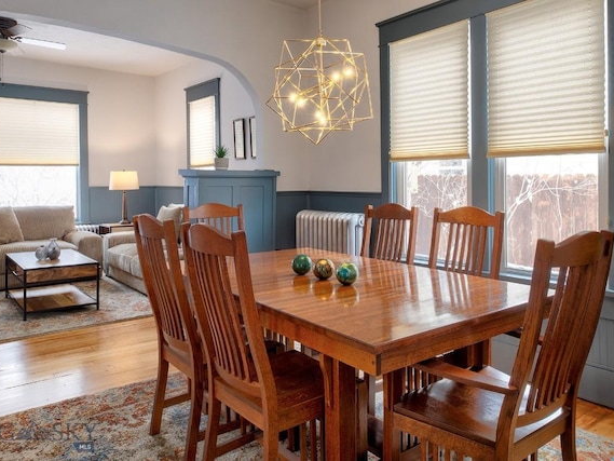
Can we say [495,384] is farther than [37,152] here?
No

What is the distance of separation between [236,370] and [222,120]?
4947mm

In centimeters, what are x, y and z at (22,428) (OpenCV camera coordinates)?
(-139, 97, 251)

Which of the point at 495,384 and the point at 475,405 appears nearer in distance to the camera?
the point at 495,384

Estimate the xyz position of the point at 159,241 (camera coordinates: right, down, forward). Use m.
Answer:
(-0.59, 0.04, 2.04)

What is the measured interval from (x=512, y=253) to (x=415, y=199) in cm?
89

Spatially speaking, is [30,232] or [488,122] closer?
[488,122]

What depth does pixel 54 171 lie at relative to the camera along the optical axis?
7.18 meters

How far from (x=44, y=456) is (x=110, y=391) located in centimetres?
71

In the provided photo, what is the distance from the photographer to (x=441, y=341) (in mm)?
1552

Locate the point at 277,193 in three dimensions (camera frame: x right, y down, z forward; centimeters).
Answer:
(-27, -34, 473)

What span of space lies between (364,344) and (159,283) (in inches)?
42.3

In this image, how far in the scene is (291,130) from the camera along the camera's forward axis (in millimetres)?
2208

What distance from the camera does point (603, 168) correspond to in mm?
2805

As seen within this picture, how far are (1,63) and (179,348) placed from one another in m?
6.13

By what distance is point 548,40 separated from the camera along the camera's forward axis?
2.98 m

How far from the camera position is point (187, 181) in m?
4.35

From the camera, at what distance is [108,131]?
7.49 m

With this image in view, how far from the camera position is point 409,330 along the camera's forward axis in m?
1.49

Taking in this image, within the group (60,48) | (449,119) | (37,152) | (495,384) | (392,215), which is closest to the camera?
(495,384)

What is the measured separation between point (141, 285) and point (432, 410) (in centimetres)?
437

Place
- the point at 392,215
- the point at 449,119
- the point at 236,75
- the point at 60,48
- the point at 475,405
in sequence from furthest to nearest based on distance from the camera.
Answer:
the point at 60,48, the point at 236,75, the point at 449,119, the point at 392,215, the point at 475,405

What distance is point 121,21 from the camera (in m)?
3.77
